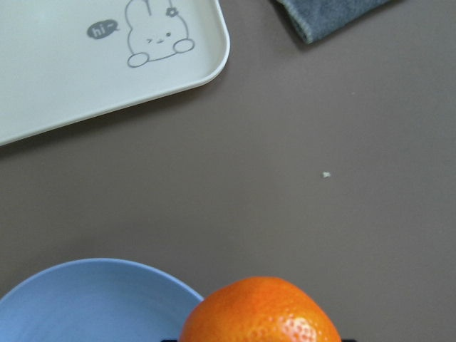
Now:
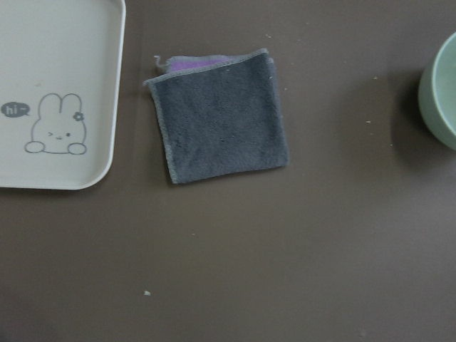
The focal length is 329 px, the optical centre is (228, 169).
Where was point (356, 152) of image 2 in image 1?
out of view
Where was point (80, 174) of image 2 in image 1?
[198, 71]
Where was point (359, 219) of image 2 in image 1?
out of view
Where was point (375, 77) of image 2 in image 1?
out of view
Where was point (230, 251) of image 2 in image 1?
[405, 96]
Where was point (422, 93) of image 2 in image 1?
out of view
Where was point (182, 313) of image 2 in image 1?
[376, 184]
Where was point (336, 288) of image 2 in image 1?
out of view
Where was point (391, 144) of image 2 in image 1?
out of view
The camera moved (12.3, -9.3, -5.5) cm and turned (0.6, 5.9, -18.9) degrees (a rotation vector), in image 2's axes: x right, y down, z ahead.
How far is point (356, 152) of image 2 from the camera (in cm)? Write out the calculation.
In image 1: out of view, so can't triangulate
Depth ~ 35.3 cm
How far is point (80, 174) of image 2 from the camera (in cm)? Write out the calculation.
In image 1: (198, 71)
Lens distortion: small
Without the rotation = (198, 71) rotated by (-0.6, -5.9, 18.9) degrees = (197, 64)
Shift in x = 197 - 80 = 117 px
Pixels from centre = 197 - 228 = -31 px
Depth = (focal length * move right - pixels from centre * move ahead) / shift = (329 * 12.3 - (-31) * (-5.5)) / 117 = (4046.7 - 170.5) / 117 = 3876.2 / 117 = 33.1 cm
